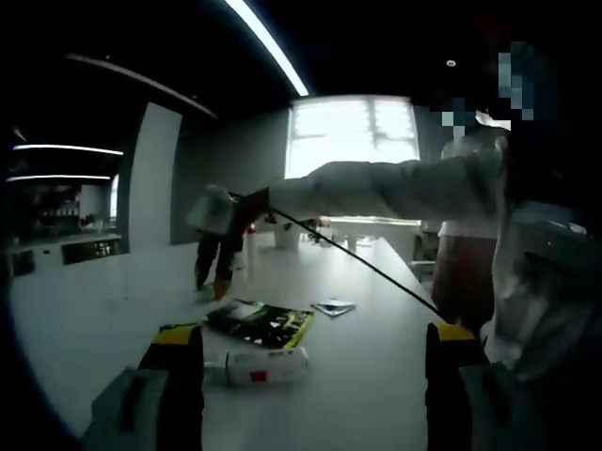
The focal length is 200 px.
Q1. I'm wondering how far pixel (432, 157) is from pixel (450, 132). (in meters)
A1. 0.57 meters

Q2. What's the camera depth reading for pixel (450, 132)? (in meters)
A2. 1.99 meters

Q3. the depth at pixel (285, 96)? (in meters)
A3. 2.46 meters

Q4. Could you estimate how far pixel (432, 157) is from the camera? (in meters)
A4. 2.11 meters

Q5. Estimate the camera's range to pixel (403, 107). (in meters)
A5. 2.18 meters

Q6. How far does the camera sit from pixel (333, 119)? (in meters)
A6. 2.47 meters

Q7. Which sits further from the lens, pixel (322, 90) or pixel (287, 69)?
A7. Pixel (322, 90)

Q8. If I drew a straight line from pixel (403, 107) to pixel (285, 96), how long would it be? (in meters)
A8. 1.76 meters

